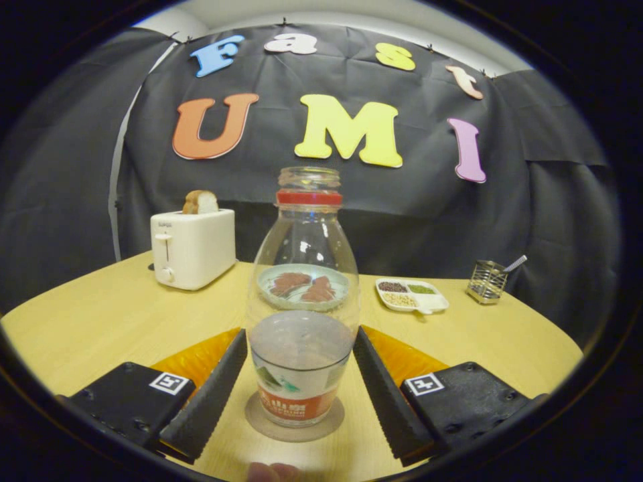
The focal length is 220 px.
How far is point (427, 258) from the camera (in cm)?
65.2
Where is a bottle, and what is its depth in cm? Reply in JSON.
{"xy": [305, 282], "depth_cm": 9.7}
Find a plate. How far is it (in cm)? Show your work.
Location: (287, 302)
Opposite edges: (258, 284), (348, 289)
Span in the image = sqrt((348 - 258)^2 + (289 - 284)^2) = 90 px
True span ≈ 4.3 cm
Depth = focal length * true span / span in the image = 220 * 4.3 / 90 = 10.5 cm
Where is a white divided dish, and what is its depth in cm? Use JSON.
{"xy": [430, 303], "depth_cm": 37.9}
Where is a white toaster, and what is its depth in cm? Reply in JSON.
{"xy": [191, 236], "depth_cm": 35.6}
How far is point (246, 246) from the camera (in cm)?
63.9
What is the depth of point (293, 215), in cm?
10.3
